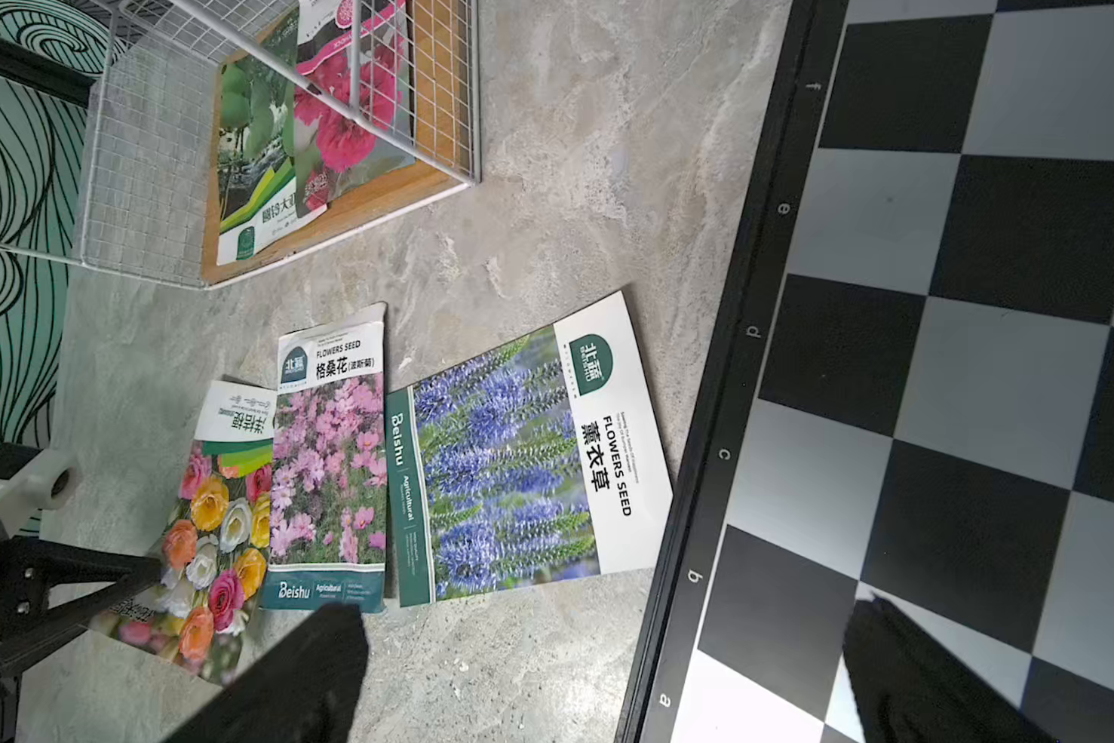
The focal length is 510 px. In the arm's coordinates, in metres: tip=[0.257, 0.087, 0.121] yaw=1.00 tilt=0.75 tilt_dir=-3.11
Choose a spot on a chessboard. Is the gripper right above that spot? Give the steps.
Chessboard: pixel (997, 434)
Going straight down, the gripper lands at: (717, 534)
Offset right in the image ~ 0.077 m
Offset up in the image ~ 0.032 m
Image right, in the arm's axes = (cos(yaw), sin(yaw)) = (cos(1.00), sin(1.00)) = (0.540, 0.841)
Image up, in the arm's axes = (-sin(yaw), cos(yaw)) = (-0.841, 0.540)
Move = offset right * image right + offset up * image up = 0.077 * (0.540, 0.841) + 0.032 * (-0.841, 0.540) = (0.015, 0.082) m
Goal = tip + move = (0.257, 0.087) + (0.015, 0.082) = (0.272, 0.169) m
Length of the move = sqrt(0.015**2 + 0.082**2) = 0.083 m
Lined up (within 0.02 m)? 0.083 >= 0.02, so no
